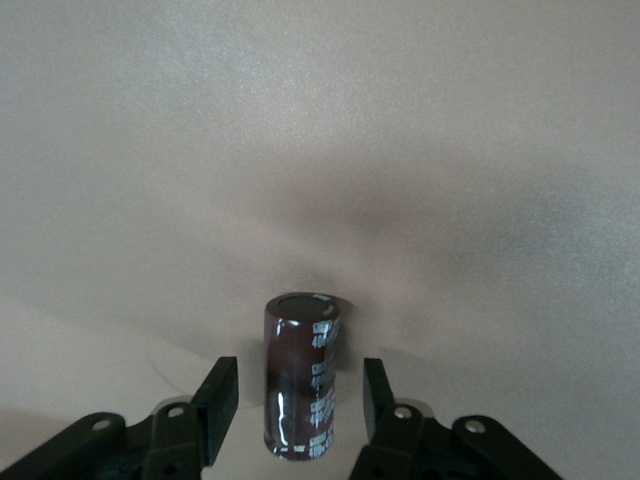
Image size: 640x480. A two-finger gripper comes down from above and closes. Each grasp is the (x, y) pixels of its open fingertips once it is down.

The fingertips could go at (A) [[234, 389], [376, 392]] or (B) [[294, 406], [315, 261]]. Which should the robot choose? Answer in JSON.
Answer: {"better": "A", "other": "finger_hits_object"}

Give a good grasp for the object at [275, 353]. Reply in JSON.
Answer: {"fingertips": [[245, 357], [364, 369]]}

